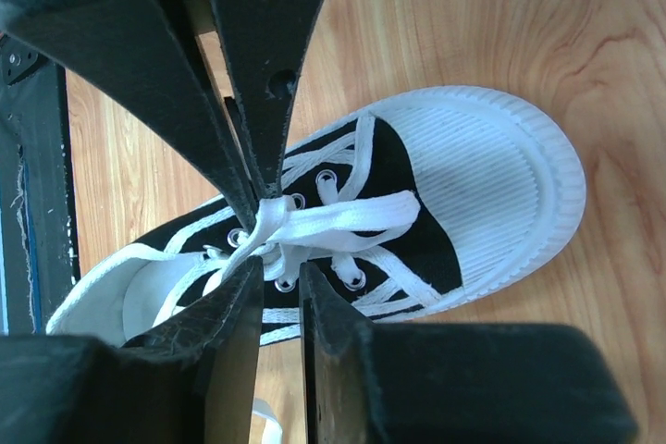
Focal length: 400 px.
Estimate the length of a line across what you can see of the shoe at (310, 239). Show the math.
Actual size ≈ 23.1 cm
Edges: (48, 327), (574, 151)
Apparent size = √((574 − 48)² + (327 − 151)²) = 555 px
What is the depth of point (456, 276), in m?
0.138
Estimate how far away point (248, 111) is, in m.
0.098
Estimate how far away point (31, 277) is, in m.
0.371
